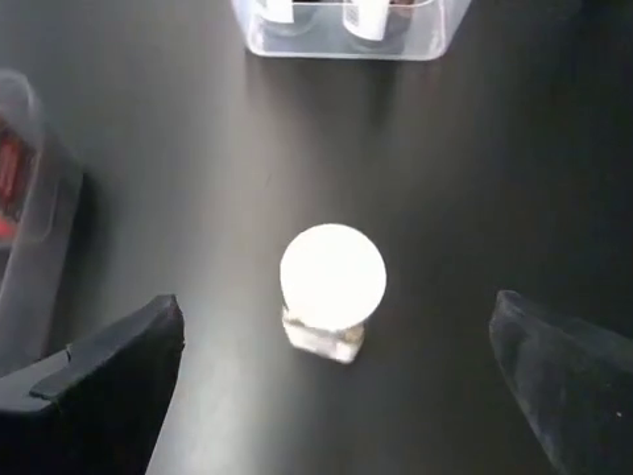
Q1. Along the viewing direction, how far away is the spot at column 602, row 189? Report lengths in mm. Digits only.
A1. 330

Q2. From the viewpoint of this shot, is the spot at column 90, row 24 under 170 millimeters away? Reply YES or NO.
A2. NO

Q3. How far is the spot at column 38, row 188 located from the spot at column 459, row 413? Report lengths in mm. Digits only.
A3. 302

